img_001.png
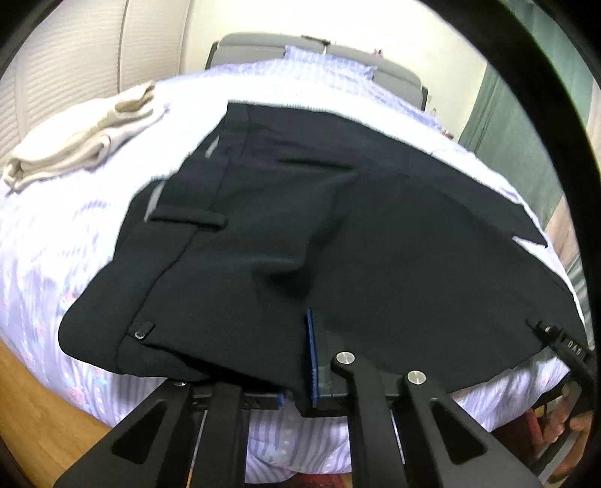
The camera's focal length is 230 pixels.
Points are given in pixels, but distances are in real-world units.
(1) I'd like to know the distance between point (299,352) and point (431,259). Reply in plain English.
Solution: The distance is about 15.7 cm.
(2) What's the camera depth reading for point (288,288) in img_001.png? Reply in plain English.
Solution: Maybe 12.1 cm.
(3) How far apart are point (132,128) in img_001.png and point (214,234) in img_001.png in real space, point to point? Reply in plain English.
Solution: Straight line: 28.8 cm.
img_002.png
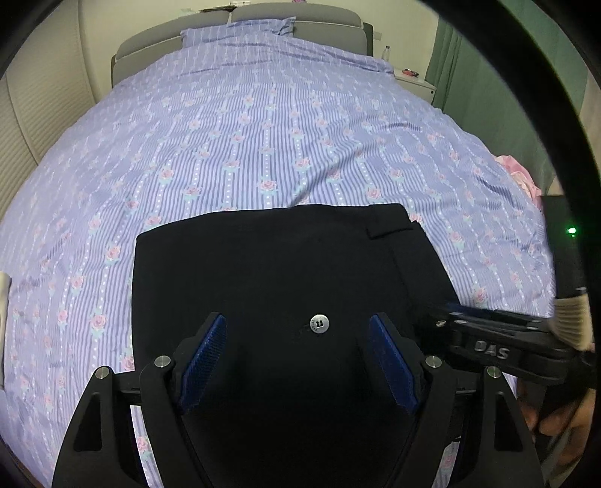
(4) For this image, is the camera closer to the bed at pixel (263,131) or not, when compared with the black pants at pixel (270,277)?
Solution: no
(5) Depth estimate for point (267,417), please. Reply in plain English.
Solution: Somewhere near 14.3 cm.
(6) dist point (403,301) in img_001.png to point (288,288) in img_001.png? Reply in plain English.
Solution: About 8.8 cm apart.
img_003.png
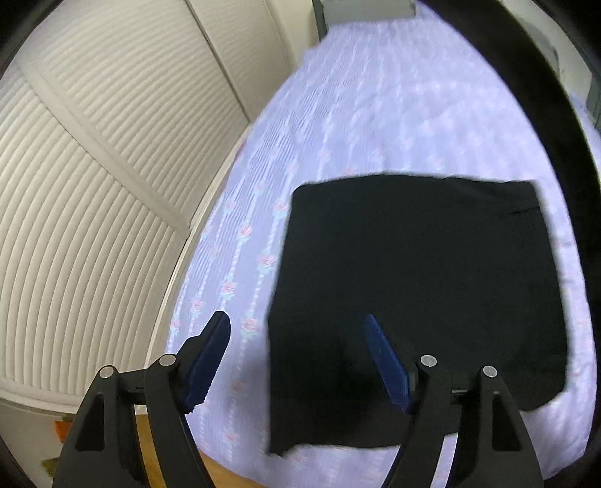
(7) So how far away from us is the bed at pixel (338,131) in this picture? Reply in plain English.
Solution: 37.0 cm or so.
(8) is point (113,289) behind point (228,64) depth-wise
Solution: no
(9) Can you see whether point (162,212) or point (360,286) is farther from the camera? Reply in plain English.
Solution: Point (162,212), I'd say.
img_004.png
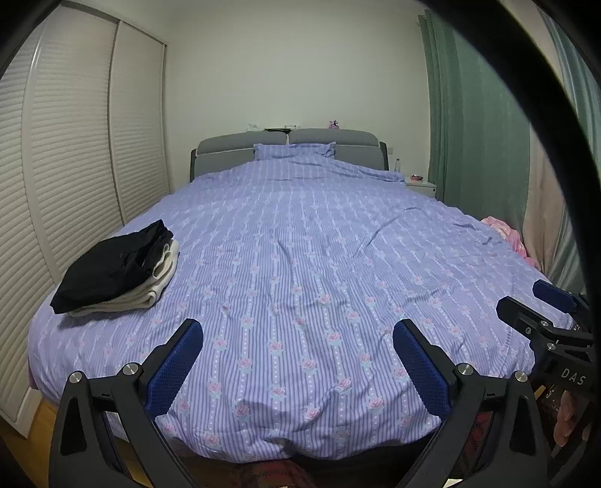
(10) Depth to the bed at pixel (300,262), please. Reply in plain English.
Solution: The bed at pixel (300,262) sits about 53.1 cm away.
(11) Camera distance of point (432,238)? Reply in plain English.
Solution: It's about 62.8 cm away.
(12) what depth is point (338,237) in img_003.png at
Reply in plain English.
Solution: Looks like 25.8 cm.
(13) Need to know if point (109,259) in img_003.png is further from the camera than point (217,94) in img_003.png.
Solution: no
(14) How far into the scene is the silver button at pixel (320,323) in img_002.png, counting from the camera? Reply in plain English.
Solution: Estimated at 18.8 cm.
